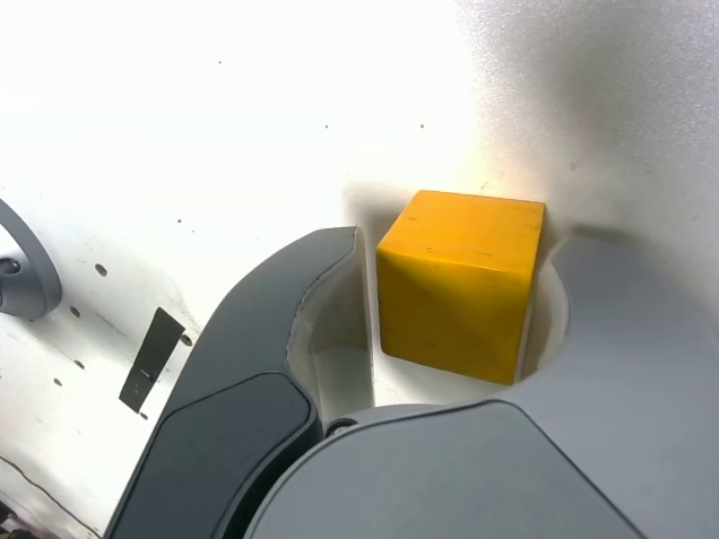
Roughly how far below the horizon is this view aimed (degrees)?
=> about 49 degrees
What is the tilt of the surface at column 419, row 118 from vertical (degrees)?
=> about 90 degrees
